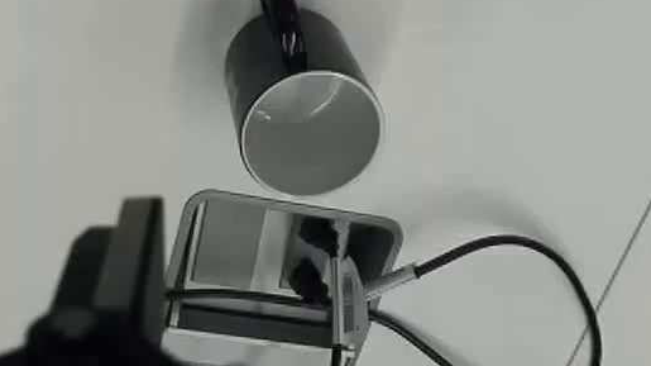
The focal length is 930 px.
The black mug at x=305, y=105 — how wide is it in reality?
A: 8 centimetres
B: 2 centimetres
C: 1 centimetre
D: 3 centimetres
A
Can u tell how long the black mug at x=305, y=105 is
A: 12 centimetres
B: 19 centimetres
A
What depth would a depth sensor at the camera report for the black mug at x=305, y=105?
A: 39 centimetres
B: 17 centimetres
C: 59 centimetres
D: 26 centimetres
C
